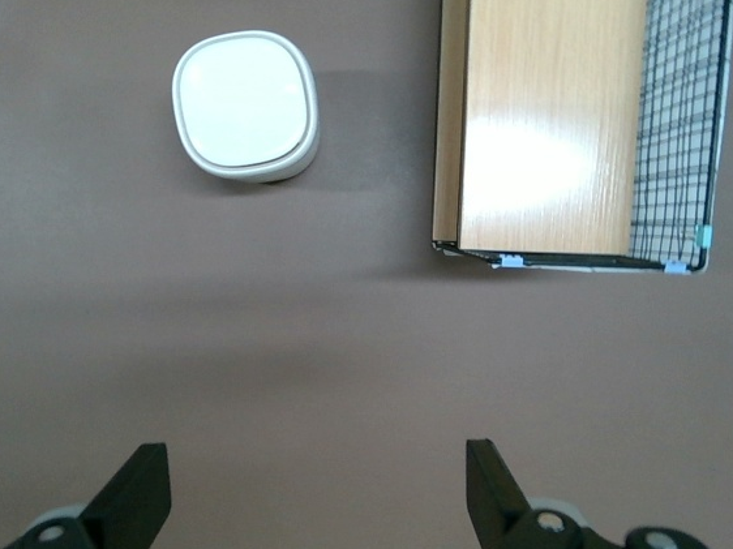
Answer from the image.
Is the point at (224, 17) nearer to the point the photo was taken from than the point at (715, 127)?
No
